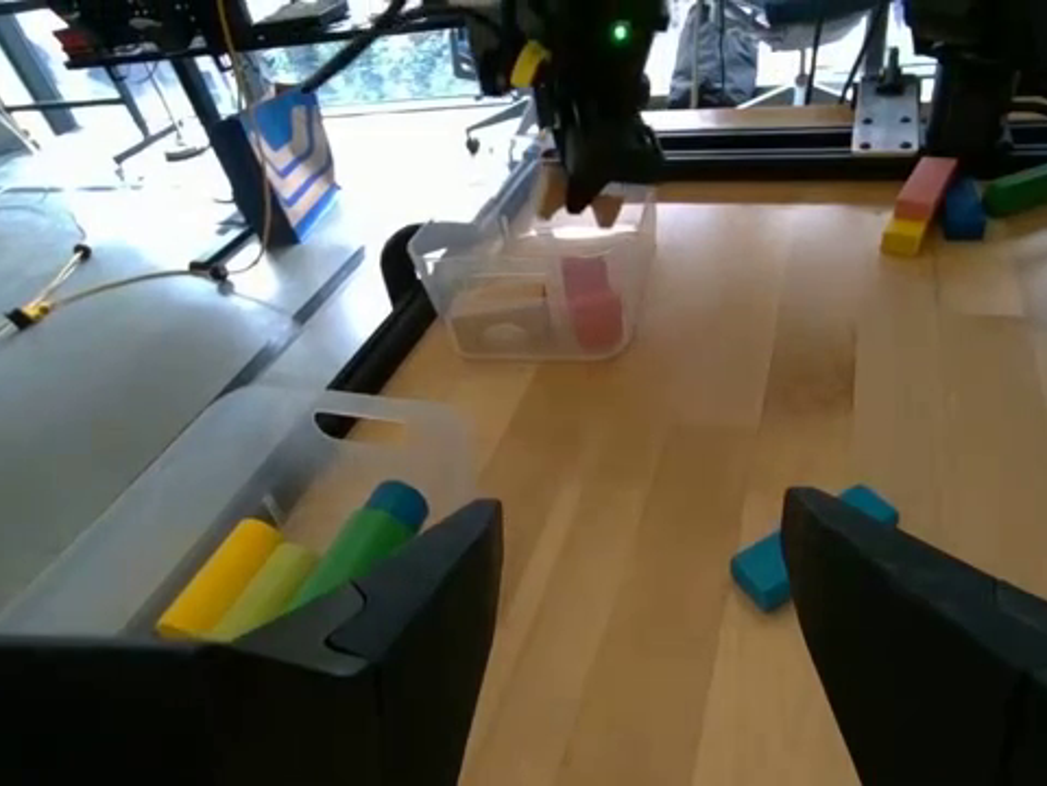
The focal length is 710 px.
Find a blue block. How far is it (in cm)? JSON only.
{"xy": [755, 566], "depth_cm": 30.3}
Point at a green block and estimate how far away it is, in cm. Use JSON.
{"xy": [1037, 186], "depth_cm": 49.8}
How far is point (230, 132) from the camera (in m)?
2.552
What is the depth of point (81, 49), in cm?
208.5
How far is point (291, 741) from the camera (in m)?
0.042
